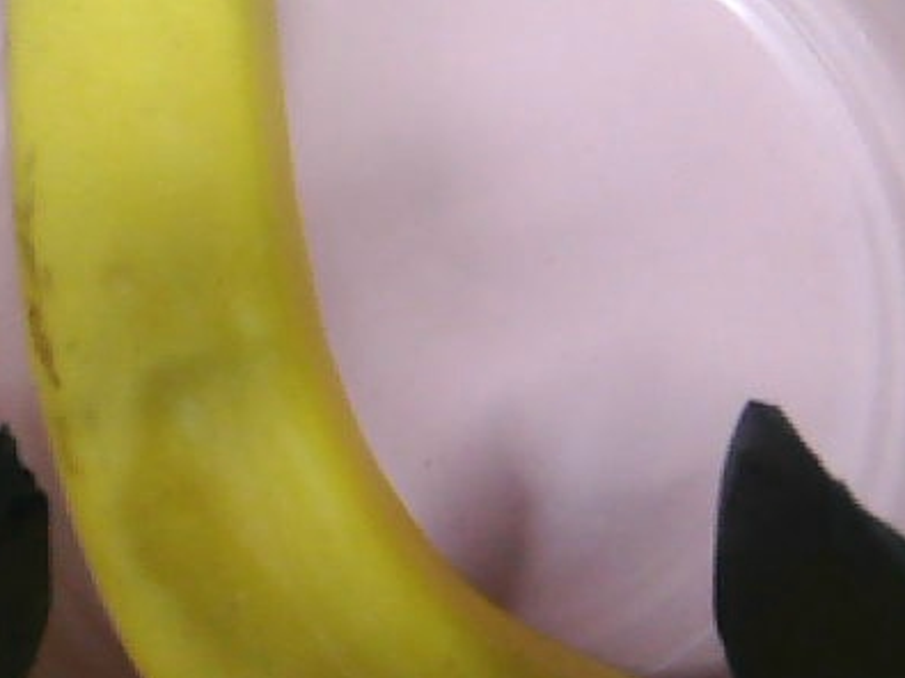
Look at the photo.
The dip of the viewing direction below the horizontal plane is 73 deg.
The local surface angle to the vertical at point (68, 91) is 65 deg.
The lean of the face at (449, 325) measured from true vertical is 88 deg.
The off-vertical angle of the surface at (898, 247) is 68 deg.
